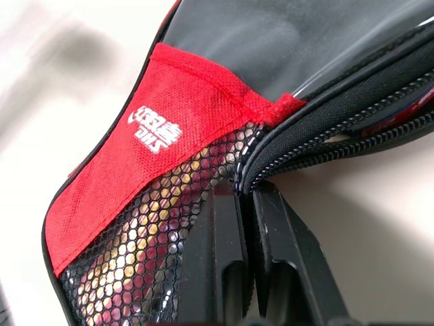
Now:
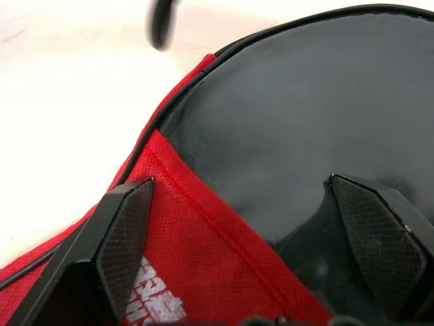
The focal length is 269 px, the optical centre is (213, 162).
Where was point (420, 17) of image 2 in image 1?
out of view
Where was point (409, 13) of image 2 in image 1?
out of view
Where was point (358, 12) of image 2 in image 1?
out of view
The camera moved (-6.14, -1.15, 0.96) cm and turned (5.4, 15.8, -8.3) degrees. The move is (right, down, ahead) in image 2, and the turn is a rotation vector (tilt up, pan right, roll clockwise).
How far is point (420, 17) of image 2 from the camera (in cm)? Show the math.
Match in image 1: out of view, so can't triangulate
Depth ~ 13.4 cm
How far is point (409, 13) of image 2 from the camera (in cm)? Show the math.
Match in image 1: out of view, so can't triangulate
Depth ~ 13.5 cm
